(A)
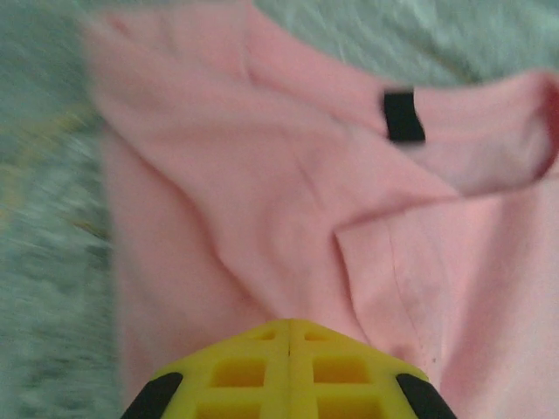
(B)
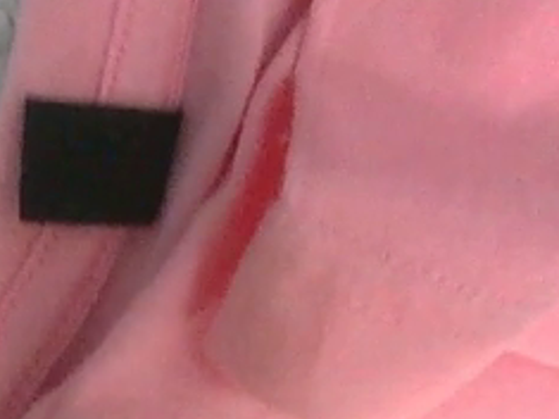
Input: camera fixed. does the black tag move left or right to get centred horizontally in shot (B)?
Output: right
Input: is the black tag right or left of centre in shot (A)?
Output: right
